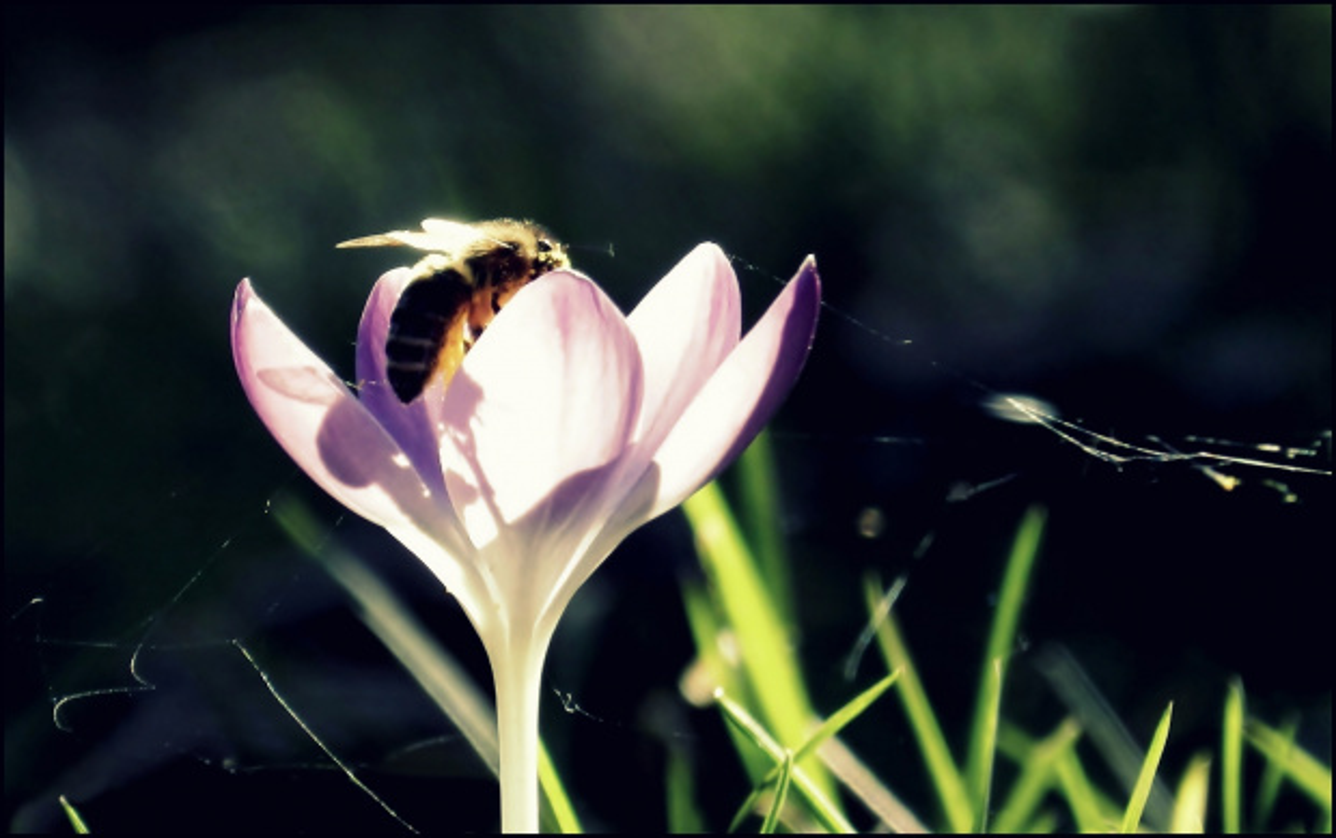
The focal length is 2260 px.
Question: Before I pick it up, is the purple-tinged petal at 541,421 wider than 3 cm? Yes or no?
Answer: no

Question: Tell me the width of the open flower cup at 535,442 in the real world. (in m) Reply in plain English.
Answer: The open flower cup at 535,442 measures 0.04 m across.

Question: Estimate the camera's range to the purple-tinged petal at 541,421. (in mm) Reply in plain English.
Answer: The distance from the camera to the purple-tinged petal at 541,421 is 141 mm.

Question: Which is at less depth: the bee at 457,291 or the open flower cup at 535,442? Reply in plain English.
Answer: Between the bee at 457,291 and the open flower cup at 535,442, the one that comes first in depth is the open flower cup.

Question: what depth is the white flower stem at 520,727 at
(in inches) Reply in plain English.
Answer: The distance from the camera to the white flower stem at 520,727 is 6 in.

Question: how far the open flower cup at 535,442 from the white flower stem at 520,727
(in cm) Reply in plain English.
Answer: A string stretched from the open flower cup at 535,442 to the white flower stem at 520,727 would measure 2 cm.

